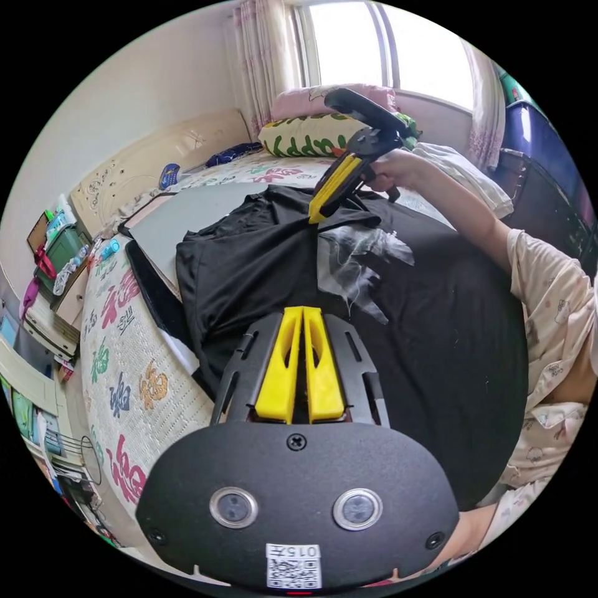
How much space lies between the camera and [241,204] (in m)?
0.553

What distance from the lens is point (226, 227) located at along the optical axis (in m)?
0.447

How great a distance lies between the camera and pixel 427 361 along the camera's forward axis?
0.211 metres

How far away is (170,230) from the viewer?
56.6 cm

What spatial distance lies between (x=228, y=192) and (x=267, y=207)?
1.311 ft

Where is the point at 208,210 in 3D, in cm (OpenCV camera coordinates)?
(-37.6, -38.8, 59.7)

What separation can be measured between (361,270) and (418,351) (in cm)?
17.3

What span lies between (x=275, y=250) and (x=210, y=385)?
0.914 ft

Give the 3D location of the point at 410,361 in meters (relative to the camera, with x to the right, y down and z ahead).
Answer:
(0.157, 0.080, 0.216)

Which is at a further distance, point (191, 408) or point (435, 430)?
point (191, 408)

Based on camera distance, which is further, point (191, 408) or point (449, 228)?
point (449, 228)

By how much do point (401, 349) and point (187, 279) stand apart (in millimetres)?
445

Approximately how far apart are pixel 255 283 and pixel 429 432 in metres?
0.362

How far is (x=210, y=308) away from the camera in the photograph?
0.298m

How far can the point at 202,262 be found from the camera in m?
0.378

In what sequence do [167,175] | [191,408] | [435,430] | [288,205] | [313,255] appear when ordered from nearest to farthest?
1. [435,430]
2. [191,408]
3. [313,255]
4. [288,205]
5. [167,175]

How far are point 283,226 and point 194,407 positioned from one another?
38.9 centimetres

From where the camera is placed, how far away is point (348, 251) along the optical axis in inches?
13.21

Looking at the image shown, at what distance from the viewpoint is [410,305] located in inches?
10.36

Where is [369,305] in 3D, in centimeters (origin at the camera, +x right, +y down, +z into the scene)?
(11.2, 0.0, 27.1)

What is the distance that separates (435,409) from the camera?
17.0cm

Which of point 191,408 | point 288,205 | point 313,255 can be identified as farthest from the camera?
point 288,205

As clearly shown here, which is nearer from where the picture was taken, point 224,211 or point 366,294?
point 366,294
